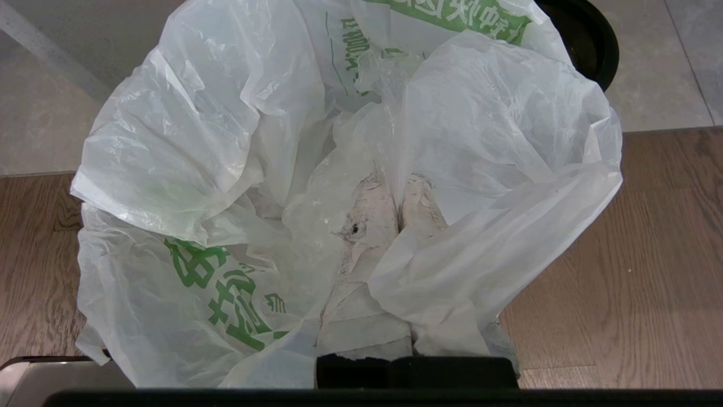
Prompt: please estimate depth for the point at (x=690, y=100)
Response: 82.5 centimetres

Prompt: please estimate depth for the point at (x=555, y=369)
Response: 64.6 centimetres

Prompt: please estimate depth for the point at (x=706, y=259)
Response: 71.3 centimetres

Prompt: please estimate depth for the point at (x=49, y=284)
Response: 72.1 centimetres

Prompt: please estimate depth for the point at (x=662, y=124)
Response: 81.0 centimetres

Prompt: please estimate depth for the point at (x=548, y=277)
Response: 68.3 centimetres

